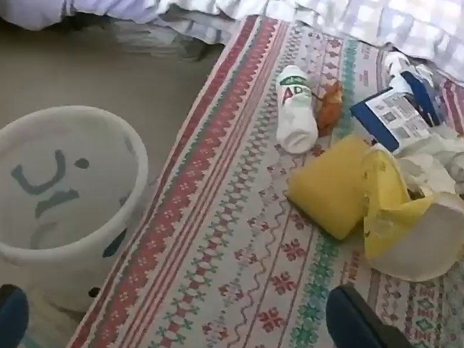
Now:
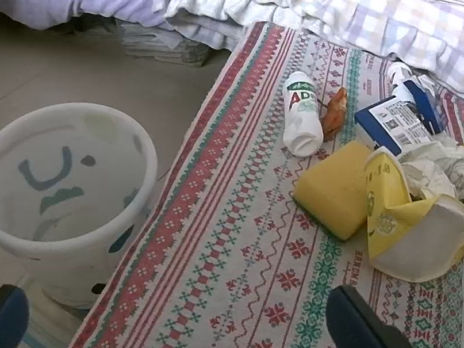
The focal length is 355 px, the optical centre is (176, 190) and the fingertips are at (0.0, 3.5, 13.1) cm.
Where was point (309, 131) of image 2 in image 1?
[303, 127]
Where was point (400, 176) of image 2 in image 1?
[397, 174]
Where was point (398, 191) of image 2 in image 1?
[395, 190]
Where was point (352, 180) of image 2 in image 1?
[348, 177]
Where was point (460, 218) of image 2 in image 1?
[460, 215]
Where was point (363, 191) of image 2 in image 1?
[359, 189]
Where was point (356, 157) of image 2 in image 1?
[352, 153]
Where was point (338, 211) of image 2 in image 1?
[334, 210]
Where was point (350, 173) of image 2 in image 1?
[346, 170]
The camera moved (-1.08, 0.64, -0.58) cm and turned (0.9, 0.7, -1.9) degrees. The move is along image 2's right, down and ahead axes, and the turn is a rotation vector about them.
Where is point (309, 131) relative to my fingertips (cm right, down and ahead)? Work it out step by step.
Match in image 1: (303, 127)
Lens distortion: small
Corrected for the turn = (303, 127) rotated by (-0.9, -0.7, 1.9) degrees = (300, 137)
Shift in x = 300 - 309 = -9 px, too small to triangulate
Estimated depth: about 28.5 cm
Right of the camera: about 11.4 cm
Down from the camera: about -5.0 cm
Offset = (right, down, depth) - fingertips = (11.4, -5.0, 28.5) - (0.0, 3.5, 13.1) = (11.4, -8.5, 15.4) cm
Would closing now pinch that exact spot? no
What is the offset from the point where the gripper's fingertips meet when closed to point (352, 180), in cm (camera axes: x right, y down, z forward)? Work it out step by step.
Match in image 1: (348, 177)
Lens distortion: too large to triangulate
Estimated depth: about 25.0 cm
Right of the camera: about 13.6 cm
Down from the camera: about -0.7 cm
Offset = (right, down, depth) - fingertips = (13.6, -0.7, 25.0) - (0.0, 3.5, 13.1) = (13.6, -4.2, 11.9) cm
Would closing now pinch that exact spot? no
